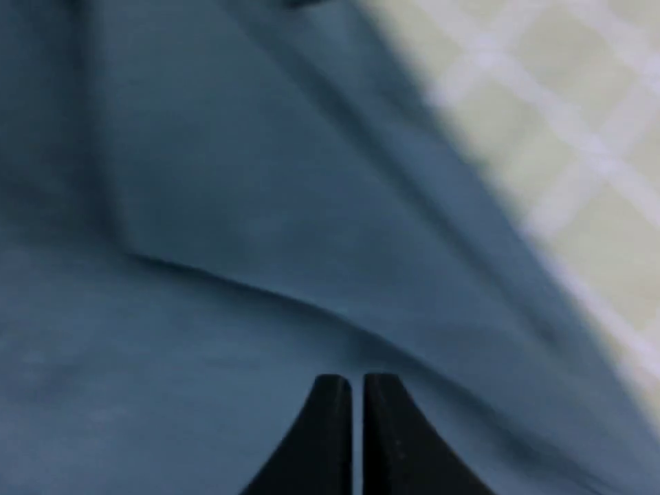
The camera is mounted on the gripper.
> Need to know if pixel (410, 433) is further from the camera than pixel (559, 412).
Nope.
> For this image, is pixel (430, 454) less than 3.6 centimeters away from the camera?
Nope.
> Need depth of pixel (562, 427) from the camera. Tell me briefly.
From where the picture was taken, pixel (562, 427) is about 18.1 centimeters away.
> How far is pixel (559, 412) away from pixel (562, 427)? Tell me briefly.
As the crow flies, pixel (559, 412) to pixel (562, 427) is 0.4 centimeters.
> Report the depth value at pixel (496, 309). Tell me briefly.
The distance from the camera to pixel (496, 309) is 18.3 centimeters.
